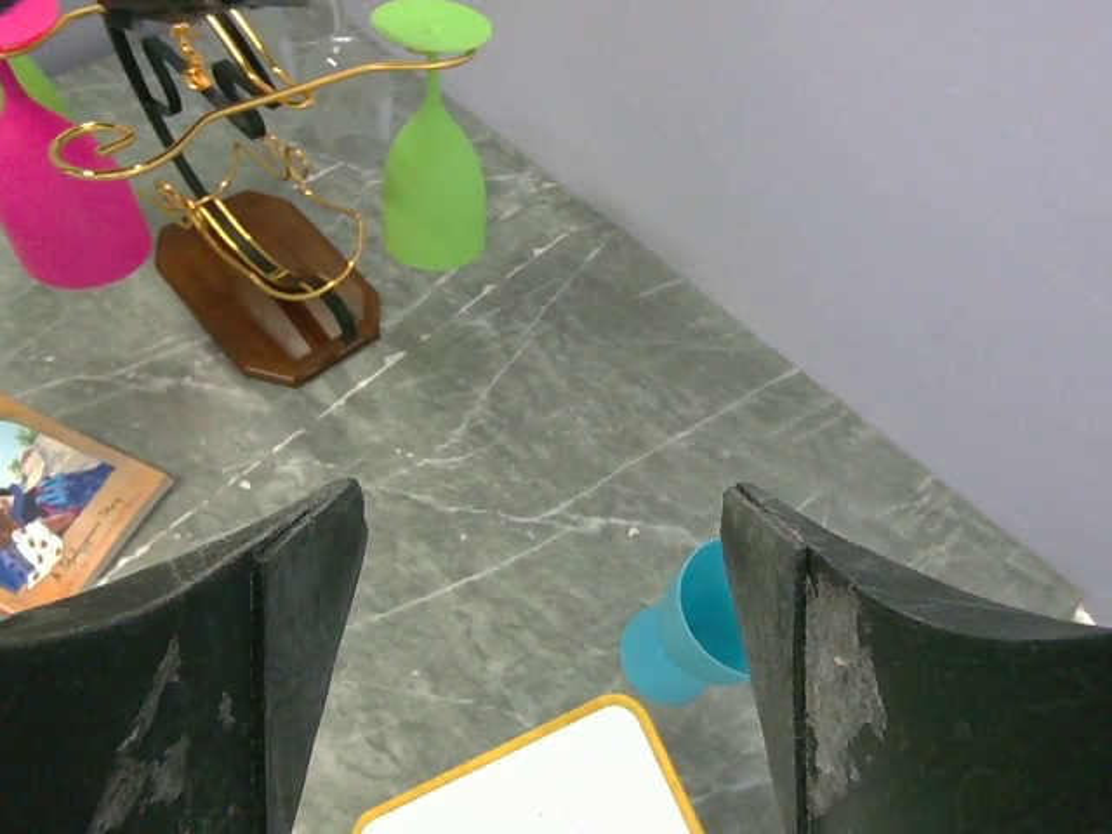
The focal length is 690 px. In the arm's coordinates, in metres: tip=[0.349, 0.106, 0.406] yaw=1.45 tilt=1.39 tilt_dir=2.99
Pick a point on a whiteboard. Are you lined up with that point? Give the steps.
Whiteboard: pixel (593, 772)
Spot straight below the gripper: (479, 698)
Gap right in the picture ≈ 0.060 m
Gap up in the picture ≈ -0.050 m
Picture right, in the arm's axes = (cos(yaw), sin(yaw)) = (cos(1.45), sin(1.45)) = (0.121, 0.993)
Picture up, in the arm's axes = (-sin(yaw), cos(yaw)) = (-0.993, 0.121)
Move = gap right · picture right + gap up · picture up = 0.060 · (0.121, 0.993) + (-0.050) · (-0.993, 0.121) = (0.057, 0.054) m
Target = tip + move = (0.349, 0.106) + (0.057, 0.054) = (0.406, 0.160) m
Length of the move = √(0.057² + 0.054²) = 0.079 m
Lined up (within 0.02 m)? 0.079 ≥ 0.02, so no
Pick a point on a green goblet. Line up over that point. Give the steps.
Green goblet: pixel (435, 186)
Spot straight below the gripper: (479, 698)
Gap right in the picture ≈ -0.060 m
Gap up in the picture ≈ 0.323 m
Picture right, in the arm's axes = (cos(yaw), sin(yaw)) = (cos(1.45), sin(1.45)) = (0.121, 0.993)
Picture up, in the arm's axes = (-sin(yaw), cos(yaw)) = (-0.993, 0.121)
Move = gap right · picture right + gap up · picture up = -0.060 · (0.121, 0.993) + 0.323 · (-0.993, 0.121) = (-0.328, -0.020) m
Target = tip + move = (0.349, 0.106) + (-0.328, -0.020) = (0.021, 0.086) m
Length of the move = √((-0.328)² + (-0.020)²) = 0.329 m
Lined up to begin with (within 0.02 m)? 0.329 ≥ 0.02, so no
